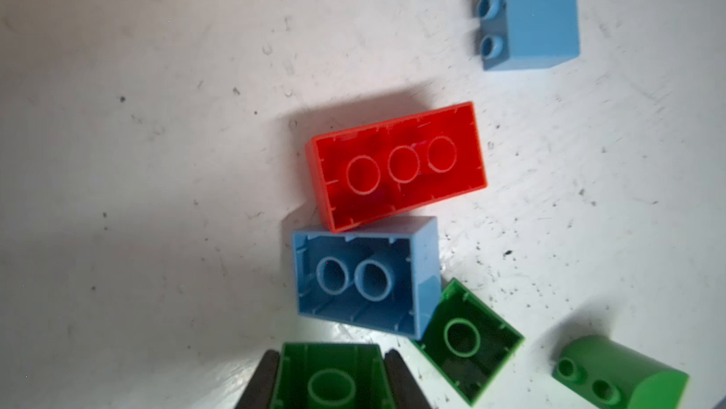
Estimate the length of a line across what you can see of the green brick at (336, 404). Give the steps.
Physical size ≈ 3.1 cm
Edge pixels: (270, 404), (394, 404)
Size in the image = 394 - 270 = 124 px
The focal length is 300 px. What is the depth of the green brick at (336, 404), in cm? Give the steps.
Distance from the camera = focal length * physical size / size in the image = 300 * 3.1 / 124 = 7.5 cm
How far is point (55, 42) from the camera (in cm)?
10.3
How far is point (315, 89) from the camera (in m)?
0.123
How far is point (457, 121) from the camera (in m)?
0.114
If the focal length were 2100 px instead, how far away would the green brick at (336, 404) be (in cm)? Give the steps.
Distance from the camera = focal length * physical size / size in the image = 2100 * 3.1 / 124 = 52.5 cm
